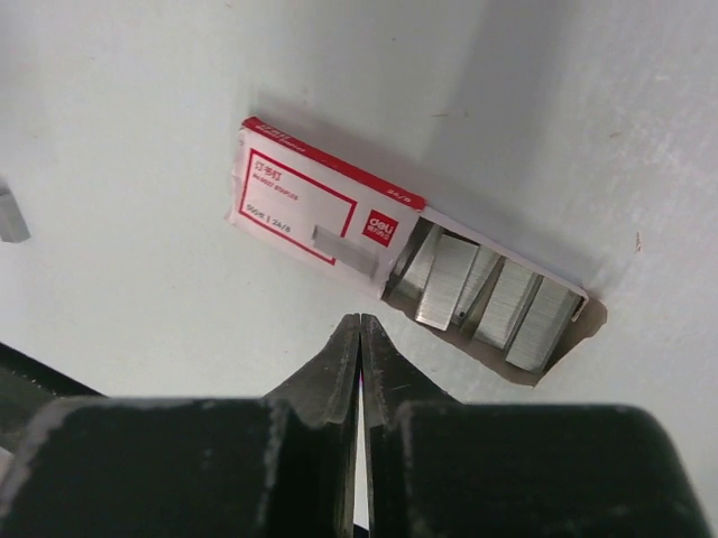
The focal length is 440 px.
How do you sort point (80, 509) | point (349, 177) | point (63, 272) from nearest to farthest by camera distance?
point (80, 509) < point (349, 177) < point (63, 272)

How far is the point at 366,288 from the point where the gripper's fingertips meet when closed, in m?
0.012

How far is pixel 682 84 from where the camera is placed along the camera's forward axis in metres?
0.105

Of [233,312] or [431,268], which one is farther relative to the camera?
[233,312]

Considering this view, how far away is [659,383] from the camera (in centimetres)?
14.2

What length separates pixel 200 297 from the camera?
0.669 ft

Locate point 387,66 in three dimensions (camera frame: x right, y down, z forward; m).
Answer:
(0.007, -0.060, 0.128)

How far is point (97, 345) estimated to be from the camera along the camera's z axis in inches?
10.14

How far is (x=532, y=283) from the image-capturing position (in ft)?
0.450

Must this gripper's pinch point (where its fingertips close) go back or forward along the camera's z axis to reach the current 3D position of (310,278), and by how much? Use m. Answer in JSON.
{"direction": "forward", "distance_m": 0.025}

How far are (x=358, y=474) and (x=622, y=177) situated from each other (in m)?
0.104

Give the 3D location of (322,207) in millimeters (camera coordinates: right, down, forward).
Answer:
(-14, -21, 145)

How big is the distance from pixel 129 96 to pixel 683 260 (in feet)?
0.645

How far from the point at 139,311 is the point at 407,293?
15.2 cm

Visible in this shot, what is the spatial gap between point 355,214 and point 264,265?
0.185 feet

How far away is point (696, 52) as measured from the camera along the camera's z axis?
102mm

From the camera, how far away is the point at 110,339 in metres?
0.248

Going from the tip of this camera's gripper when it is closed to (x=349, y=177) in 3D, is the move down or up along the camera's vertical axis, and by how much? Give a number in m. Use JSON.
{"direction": "up", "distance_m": 0.046}

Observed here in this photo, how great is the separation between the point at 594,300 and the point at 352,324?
75 mm

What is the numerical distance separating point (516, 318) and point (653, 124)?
0.067 m

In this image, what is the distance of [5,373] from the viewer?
31.1 centimetres

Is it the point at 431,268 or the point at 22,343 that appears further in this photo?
the point at 22,343

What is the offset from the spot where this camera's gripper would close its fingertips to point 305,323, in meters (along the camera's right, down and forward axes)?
(-0.024, 0.005, 0.037)

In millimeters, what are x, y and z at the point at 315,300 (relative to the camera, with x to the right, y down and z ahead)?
(-20, 12, 179)

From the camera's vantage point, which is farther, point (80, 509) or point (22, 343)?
point (22, 343)

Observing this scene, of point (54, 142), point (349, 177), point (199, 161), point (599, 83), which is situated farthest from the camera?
point (54, 142)

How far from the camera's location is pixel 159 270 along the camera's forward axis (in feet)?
0.676
